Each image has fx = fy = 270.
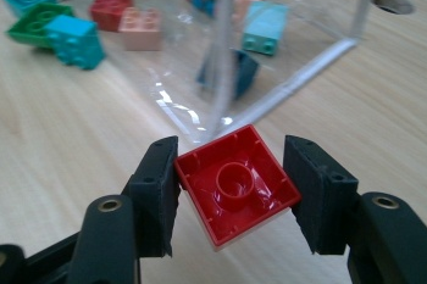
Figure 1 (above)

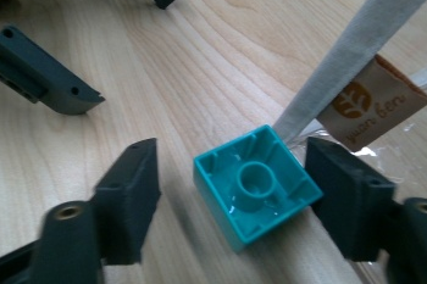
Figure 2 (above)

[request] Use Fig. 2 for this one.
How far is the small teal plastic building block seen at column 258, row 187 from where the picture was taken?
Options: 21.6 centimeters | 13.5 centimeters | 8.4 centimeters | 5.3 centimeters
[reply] 8.4 centimeters
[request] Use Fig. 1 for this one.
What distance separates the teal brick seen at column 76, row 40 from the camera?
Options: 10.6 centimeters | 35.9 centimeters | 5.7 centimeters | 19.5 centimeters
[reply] 19.5 centimeters
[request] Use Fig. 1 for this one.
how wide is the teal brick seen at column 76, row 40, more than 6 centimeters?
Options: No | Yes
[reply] No
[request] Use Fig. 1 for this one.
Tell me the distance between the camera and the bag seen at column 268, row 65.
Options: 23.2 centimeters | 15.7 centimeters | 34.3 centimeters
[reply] 23.2 centimeters
